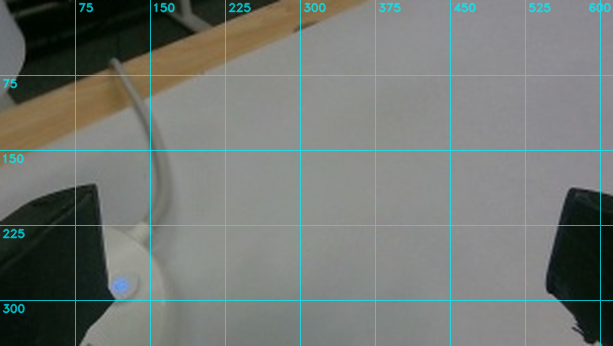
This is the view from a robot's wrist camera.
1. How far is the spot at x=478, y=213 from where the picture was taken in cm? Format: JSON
{"estimate_cm": 26.7}
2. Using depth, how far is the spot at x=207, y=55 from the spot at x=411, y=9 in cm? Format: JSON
{"estimate_cm": 21.4}
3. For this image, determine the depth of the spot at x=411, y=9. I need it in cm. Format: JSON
{"estimate_cm": 47.1}
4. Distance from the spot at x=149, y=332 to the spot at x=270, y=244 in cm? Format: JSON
{"estimate_cm": 8.5}
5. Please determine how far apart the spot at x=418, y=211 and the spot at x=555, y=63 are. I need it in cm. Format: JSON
{"estimate_cm": 22.6}
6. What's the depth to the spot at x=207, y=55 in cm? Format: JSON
{"estimate_cm": 42.2}
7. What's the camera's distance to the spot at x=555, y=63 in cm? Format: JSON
{"estimate_cm": 39.5}
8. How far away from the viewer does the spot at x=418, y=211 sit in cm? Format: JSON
{"estimate_cm": 26.7}
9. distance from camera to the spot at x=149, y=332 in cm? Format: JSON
{"estimate_cm": 17.7}
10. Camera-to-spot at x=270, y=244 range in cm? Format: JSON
{"estimate_cm": 24.6}
